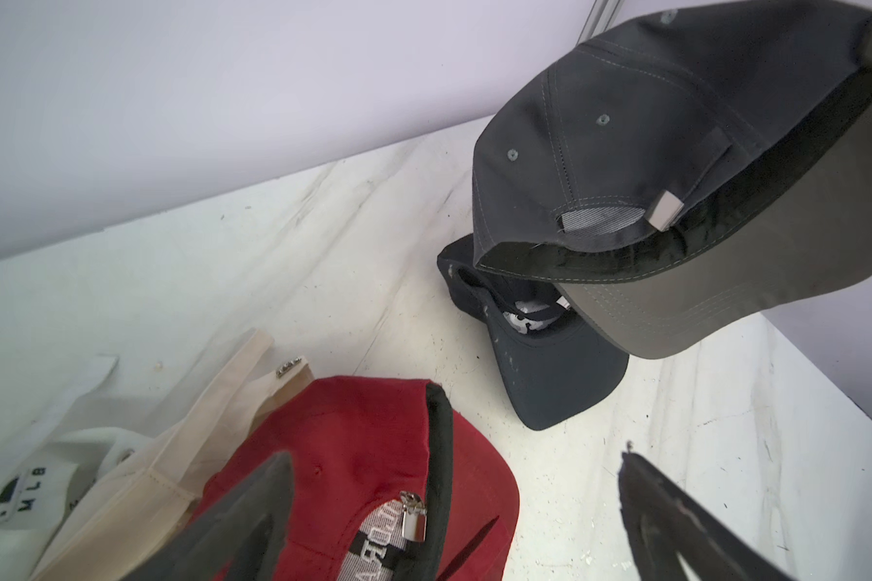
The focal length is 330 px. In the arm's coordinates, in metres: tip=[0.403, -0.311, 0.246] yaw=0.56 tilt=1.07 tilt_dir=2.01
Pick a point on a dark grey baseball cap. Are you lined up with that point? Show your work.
Dark grey baseball cap: at (692, 177)
Where the gripper would land if lowered straight down: (409, 502)
Offset right in the picture ≈ 0.134 m
Offset up in the picture ≈ 0.142 m
Picture right, in the arm's axes = (cos(yaw), sin(yaw)) = (cos(0.56), sin(0.56)) = (0.847, 0.531)
Picture up, in the arm's axes = (-sin(yaw), cos(yaw)) = (-0.531, 0.847)
Move = offset right × picture right + offset up × picture up = 0.134 × (0.847, 0.531) + 0.142 × (-0.531, 0.847) = (0.038, 0.191) m
Target = tip + move = (0.403, -0.311) + (0.038, 0.191) = (0.441, -0.120) m
Length of the move = √(0.038² + 0.191²) = 0.195 m
Lined up (within 0.02 m)? 0.195 ≥ 0.02, so no
